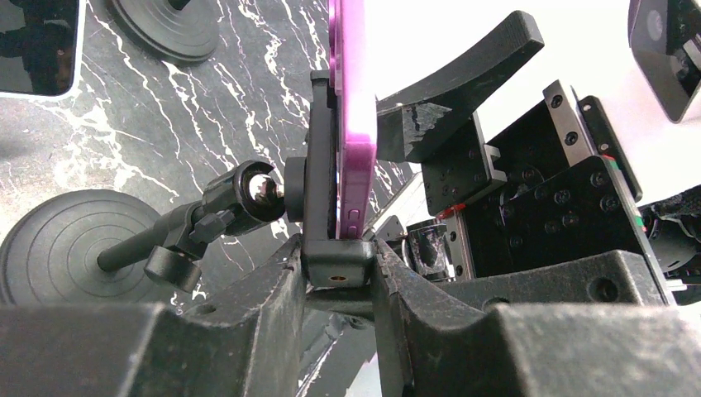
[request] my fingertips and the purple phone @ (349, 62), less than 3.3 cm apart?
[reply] no
